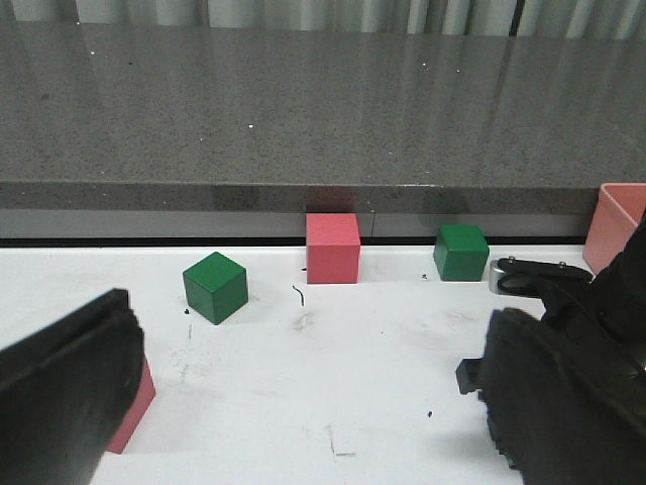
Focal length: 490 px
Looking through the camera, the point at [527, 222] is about 632 mm away.
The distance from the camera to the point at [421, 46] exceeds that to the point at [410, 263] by 417 mm.
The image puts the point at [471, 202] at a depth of 604 mm.
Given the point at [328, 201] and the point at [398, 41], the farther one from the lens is the point at [398, 41].
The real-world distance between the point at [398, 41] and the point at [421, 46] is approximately 52 mm.
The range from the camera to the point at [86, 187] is 569 mm.
